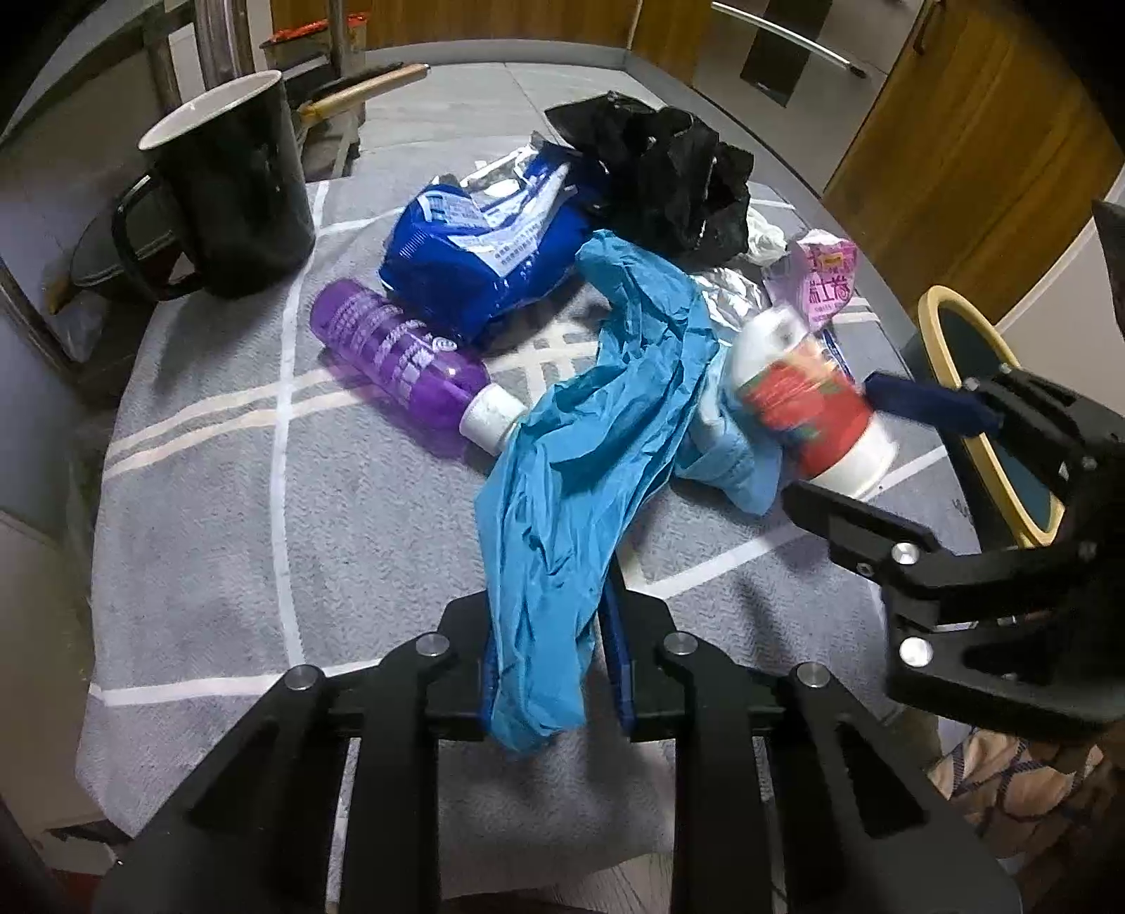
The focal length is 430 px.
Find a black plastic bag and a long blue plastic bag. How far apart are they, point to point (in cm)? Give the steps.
Black plastic bag: at (666, 176), depth ≈ 15.8 cm
Long blue plastic bag: at (583, 450), depth ≈ 10.9 cm
Offset in the image plane ≈ 13.2 cm
Depth offset = 15.8 - 10.9 = 4.9 cm
Distance = √(offset in the image plane² + depth offset²) = √(13.2² + 4.9²) = 14.1 cm
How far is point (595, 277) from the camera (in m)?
0.182
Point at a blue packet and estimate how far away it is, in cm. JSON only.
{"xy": [485, 247], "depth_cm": 16.5}
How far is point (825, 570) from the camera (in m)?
0.164
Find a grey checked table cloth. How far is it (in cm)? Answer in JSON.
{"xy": [211, 507], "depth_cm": 13.9}
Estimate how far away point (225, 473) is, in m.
0.146
